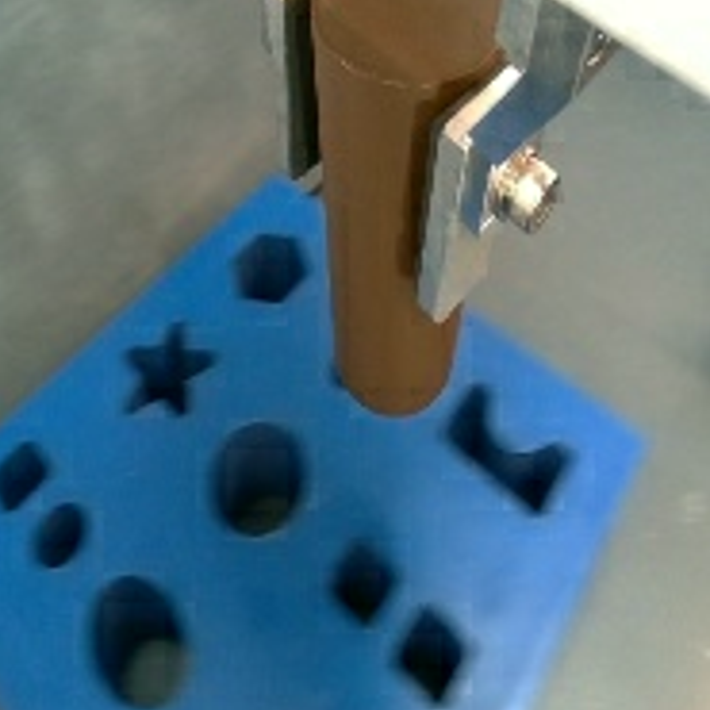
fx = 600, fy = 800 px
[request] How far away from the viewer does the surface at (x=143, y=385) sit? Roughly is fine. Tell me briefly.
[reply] 30 centimeters.
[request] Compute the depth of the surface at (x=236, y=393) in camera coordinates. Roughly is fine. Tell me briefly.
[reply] Close to 28 centimeters.
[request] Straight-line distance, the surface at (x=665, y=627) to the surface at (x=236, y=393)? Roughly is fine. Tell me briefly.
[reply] About 21 centimeters.
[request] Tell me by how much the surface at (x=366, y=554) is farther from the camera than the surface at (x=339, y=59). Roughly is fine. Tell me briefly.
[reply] Looks like 13 centimeters.
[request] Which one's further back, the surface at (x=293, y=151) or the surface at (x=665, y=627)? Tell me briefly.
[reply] the surface at (x=665, y=627)
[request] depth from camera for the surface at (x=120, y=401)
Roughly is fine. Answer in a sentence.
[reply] It's about 28 centimeters away.
